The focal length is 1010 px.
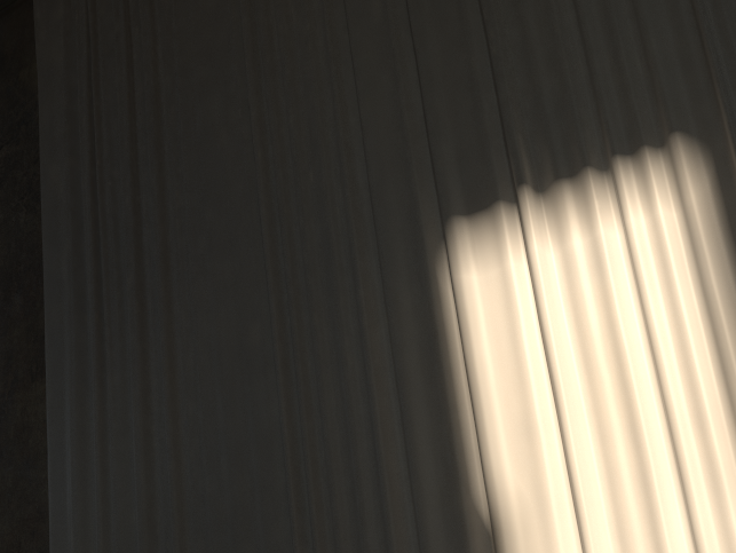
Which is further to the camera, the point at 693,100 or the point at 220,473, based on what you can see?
the point at 220,473

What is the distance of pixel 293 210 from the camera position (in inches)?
315

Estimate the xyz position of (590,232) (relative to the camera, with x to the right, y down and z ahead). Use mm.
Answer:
(1434, -276, 6558)

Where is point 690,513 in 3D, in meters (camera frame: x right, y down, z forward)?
(1.87, 1.36, 5.69)

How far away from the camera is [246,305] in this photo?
7962 millimetres

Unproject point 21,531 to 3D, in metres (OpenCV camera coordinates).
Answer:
(-3.14, 2.31, 8.94)

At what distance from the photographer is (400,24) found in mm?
7913

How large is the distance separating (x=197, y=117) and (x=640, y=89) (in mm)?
3888

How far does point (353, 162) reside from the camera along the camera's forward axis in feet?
25.6

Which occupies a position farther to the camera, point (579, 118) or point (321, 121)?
point (321, 121)

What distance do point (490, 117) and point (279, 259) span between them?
1977 millimetres

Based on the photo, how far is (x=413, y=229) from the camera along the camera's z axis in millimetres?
7305

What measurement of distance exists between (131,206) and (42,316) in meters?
1.52

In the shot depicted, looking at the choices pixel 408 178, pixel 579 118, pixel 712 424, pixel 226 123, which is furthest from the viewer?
pixel 226 123

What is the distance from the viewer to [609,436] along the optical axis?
20.0 ft

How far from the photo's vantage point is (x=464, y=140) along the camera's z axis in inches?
286

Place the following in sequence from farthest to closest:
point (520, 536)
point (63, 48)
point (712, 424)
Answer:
point (63, 48) > point (520, 536) > point (712, 424)

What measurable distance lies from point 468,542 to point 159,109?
193 inches

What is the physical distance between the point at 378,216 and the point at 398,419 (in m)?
1.51

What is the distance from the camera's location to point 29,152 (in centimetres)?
1029

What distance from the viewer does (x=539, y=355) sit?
21.5ft

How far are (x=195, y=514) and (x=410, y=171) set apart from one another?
10.2 ft

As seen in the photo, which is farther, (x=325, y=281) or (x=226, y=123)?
(x=226, y=123)
